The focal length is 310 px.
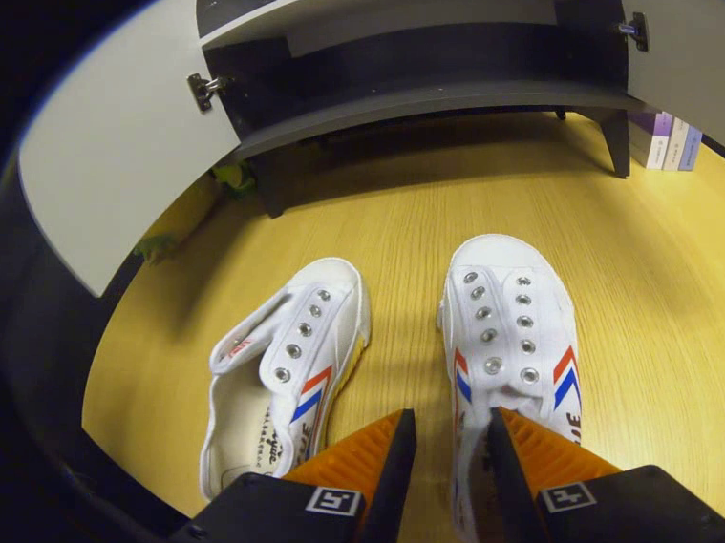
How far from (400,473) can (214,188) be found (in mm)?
552

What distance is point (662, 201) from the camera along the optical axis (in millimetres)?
211

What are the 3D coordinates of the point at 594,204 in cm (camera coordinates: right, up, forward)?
(23.8, 8.5, 24.6)

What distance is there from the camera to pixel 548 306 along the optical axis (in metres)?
0.149

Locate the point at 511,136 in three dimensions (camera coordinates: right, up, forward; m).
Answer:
(0.220, 0.248, 0.398)

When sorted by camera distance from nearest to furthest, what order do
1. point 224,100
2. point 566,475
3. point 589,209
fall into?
1. point 566,475
2. point 589,209
3. point 224,100

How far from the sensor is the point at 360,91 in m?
0.373

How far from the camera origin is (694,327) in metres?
0.121

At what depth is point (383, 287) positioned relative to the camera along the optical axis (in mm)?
268

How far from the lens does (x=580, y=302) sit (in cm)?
18.5

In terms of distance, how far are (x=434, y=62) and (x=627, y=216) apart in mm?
416

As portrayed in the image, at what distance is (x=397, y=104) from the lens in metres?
0.254

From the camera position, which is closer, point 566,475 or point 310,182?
point 566,475

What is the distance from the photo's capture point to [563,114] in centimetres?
40.6

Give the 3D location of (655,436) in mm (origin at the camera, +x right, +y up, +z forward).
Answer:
(171, -121, 94)

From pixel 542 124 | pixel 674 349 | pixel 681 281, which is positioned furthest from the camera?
pixel 542 124

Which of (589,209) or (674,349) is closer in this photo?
(674,349)

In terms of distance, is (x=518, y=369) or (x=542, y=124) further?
(x=542, y=124)

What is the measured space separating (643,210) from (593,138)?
0.724ft

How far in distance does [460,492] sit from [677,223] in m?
0.346

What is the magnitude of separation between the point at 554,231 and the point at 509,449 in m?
0.233

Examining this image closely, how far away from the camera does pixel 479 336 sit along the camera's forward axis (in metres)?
0.148

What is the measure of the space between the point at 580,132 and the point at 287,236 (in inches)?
19.60
